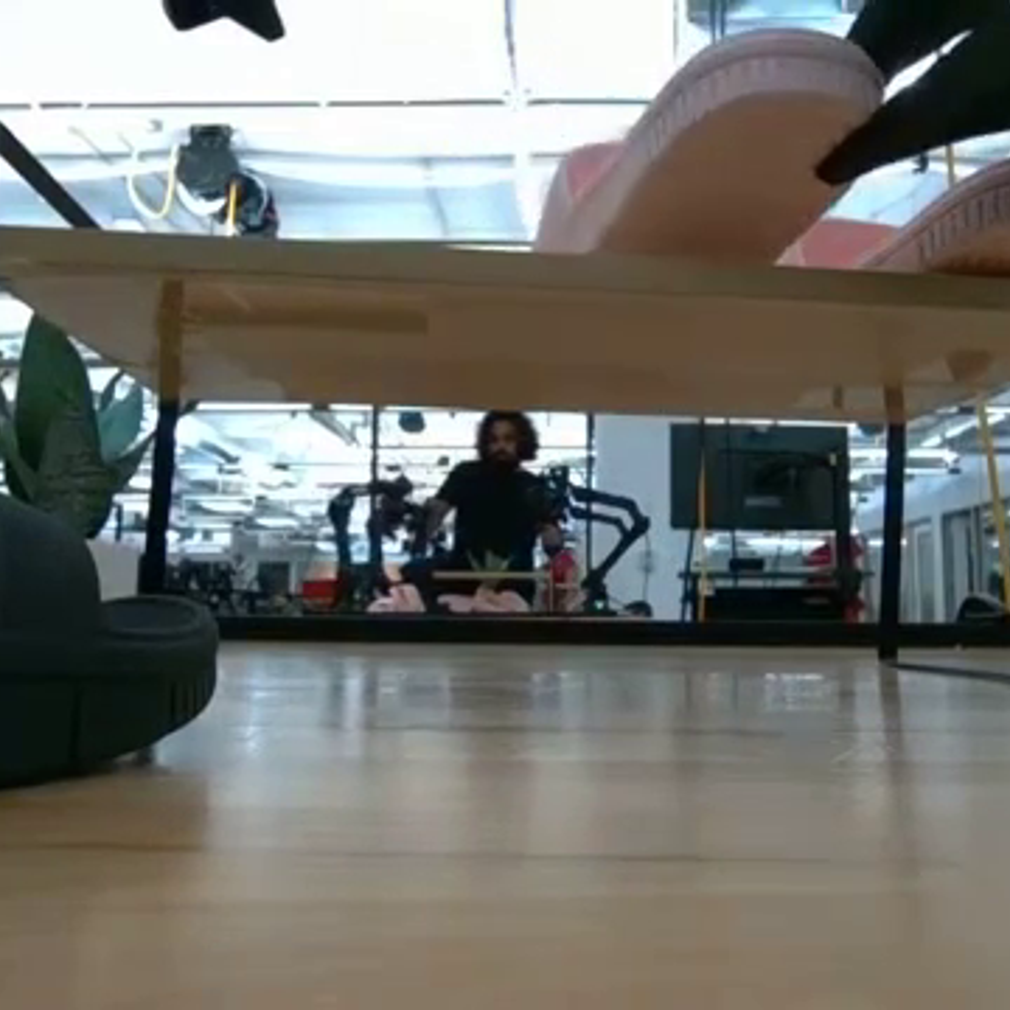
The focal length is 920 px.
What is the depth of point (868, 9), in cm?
28.0
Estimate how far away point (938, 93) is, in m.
0.266
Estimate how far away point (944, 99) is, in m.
0.265
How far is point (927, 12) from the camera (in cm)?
28.3
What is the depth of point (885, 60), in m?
0.295
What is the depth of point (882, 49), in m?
0.289
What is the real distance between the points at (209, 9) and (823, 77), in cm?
41.0
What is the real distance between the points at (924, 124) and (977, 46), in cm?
3.1
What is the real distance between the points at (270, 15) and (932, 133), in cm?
34.7
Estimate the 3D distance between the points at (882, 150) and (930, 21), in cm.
3.9
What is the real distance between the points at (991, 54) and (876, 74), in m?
0.054
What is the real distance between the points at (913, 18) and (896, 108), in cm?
3.1
